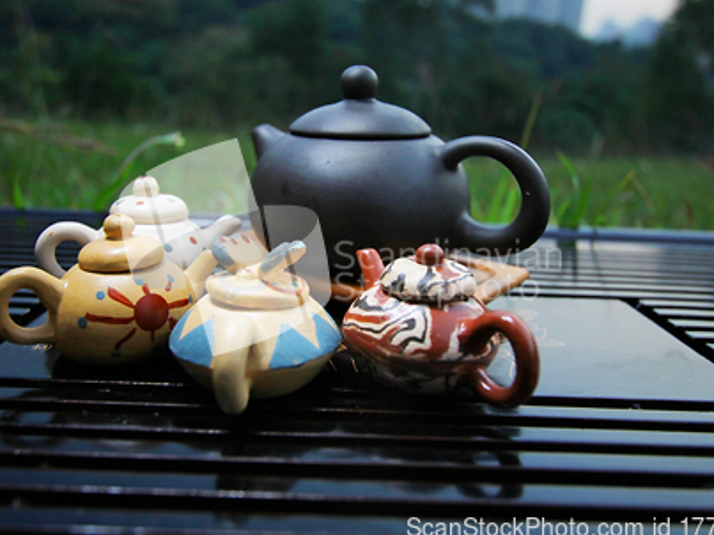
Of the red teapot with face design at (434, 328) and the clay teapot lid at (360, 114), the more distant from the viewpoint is the clay teapot lid.
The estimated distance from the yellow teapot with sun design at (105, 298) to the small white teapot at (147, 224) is 5.6 cm.
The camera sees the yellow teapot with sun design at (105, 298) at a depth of 27.8 cm.
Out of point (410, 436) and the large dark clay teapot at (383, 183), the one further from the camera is the large dark clay teapot at (383, 183).
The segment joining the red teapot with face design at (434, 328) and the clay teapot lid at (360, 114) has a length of 12.9 cm.
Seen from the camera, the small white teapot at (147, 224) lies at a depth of 32.7 cm.
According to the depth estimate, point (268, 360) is 25.7 cm from the camera.
